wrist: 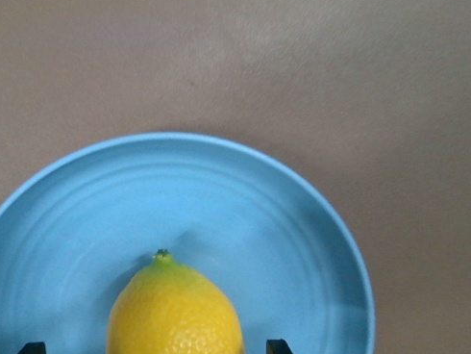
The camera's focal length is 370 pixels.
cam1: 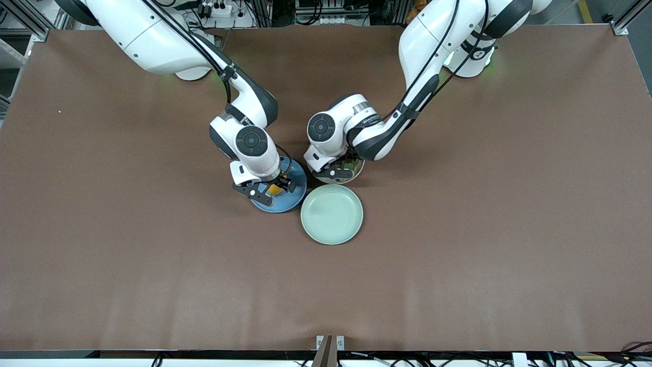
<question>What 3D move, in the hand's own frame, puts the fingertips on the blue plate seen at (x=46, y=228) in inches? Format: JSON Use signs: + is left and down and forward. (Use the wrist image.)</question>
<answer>{"left_in": 2.0, "down_in": -2.0, "forward_in": 0.4}</answer>
